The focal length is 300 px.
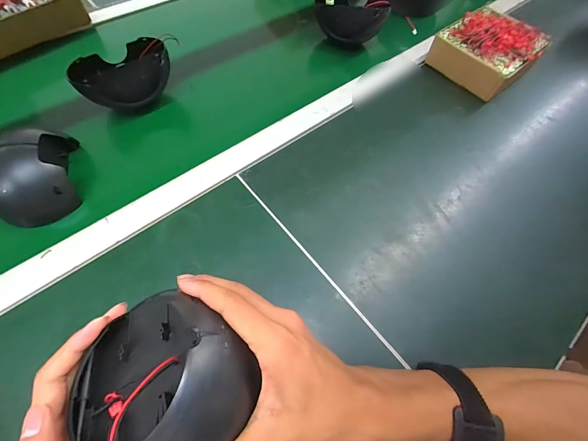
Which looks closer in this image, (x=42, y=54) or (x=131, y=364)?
(x=131, y=364)

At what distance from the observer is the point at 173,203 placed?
37.5cm

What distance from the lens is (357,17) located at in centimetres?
50.8

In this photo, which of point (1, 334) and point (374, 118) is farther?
point (374, 118)

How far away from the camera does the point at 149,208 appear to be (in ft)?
1.213

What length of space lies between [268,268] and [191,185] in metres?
0.148

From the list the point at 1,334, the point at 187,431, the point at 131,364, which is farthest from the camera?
the point at 1,334

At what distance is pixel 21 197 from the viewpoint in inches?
13.37

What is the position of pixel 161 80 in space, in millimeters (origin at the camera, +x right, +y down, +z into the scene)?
(-189, -201, 418)

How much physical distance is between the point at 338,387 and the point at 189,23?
940 millimetres

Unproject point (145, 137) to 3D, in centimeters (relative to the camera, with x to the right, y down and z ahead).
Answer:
(-26.0, -14.7, 51.7)

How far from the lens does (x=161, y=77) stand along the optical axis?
0.412 m

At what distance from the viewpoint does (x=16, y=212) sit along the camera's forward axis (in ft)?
1.132

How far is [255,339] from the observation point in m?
0.210

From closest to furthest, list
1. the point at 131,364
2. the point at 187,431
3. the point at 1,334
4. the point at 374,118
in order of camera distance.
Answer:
the point at 187,431 → the point at 131,364 → the point at 1,334 → the point at 374,118

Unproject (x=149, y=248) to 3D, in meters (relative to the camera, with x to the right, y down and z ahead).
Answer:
(-0.166, 0.032, 0.347)

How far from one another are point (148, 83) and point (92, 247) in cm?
23.6

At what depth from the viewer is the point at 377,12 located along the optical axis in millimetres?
494

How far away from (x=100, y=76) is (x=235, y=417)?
42.8cm

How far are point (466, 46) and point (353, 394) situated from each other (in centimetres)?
55.7

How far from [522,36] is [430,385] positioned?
56.3 centimetres

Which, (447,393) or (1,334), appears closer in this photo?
(447,393)

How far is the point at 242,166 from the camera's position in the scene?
1.348 ft
